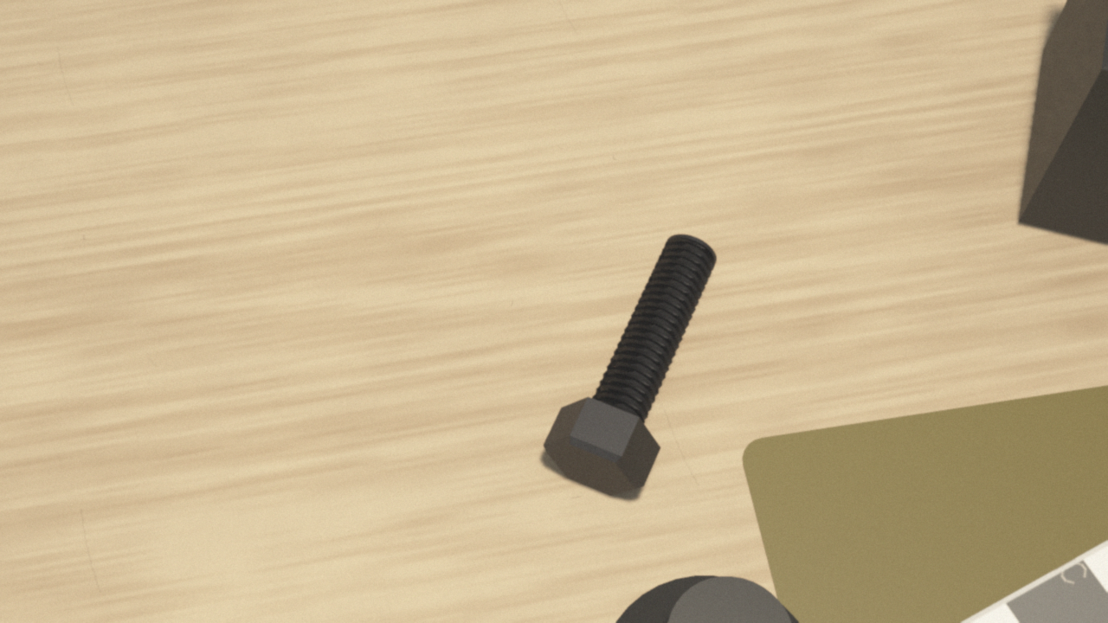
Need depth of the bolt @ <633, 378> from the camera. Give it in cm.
Depth: 49.7 centimetres.
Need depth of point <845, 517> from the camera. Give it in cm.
Depth: 50.1 centimetres.
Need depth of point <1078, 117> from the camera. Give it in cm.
Depth: 50.3 centimetres.
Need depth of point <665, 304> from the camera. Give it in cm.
Depth: 51.2 centimetres.
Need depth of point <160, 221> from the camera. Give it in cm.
Depth: 55.2 centimetres.
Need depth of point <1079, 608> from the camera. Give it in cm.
Depth: 20.5 centimetres.
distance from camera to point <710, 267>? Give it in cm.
I'd say 52.5 centimetres.
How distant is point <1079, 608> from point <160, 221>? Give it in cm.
About 41.6 centimetres.
